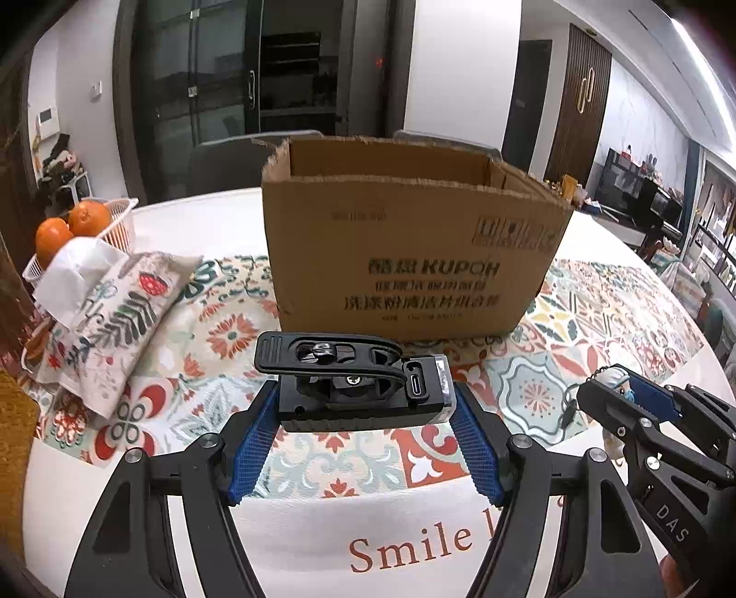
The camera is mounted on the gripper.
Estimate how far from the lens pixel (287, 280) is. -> 189 mm
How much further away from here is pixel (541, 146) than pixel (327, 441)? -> 1848 mm
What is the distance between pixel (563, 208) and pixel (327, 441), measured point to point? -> 246 mm
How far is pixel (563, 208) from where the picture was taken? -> 165 mm
